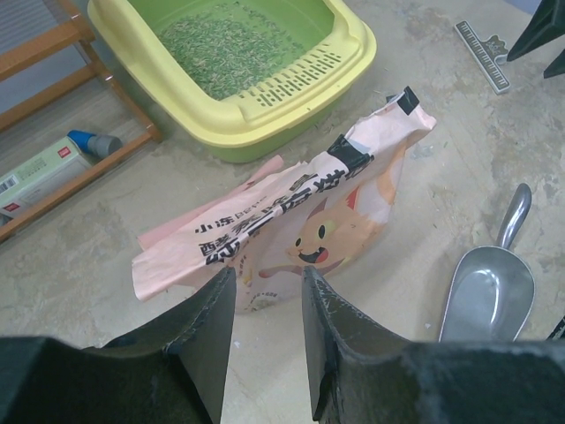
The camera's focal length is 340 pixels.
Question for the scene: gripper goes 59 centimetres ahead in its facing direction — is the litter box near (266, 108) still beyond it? No.
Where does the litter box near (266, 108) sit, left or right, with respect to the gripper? left
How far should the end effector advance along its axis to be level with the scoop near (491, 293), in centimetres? 11.1 centimetres from the fingertips.
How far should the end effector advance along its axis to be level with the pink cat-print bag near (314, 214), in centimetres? Still 11.4 centimetres.
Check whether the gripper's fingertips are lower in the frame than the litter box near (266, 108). Yes.
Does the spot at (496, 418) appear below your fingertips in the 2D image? Yes.
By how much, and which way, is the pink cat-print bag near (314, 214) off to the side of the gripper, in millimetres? Roughly 32 millimetres to the right for the pink cat-print bag near (314, 214).
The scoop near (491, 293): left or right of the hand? Pretty sure it's right.
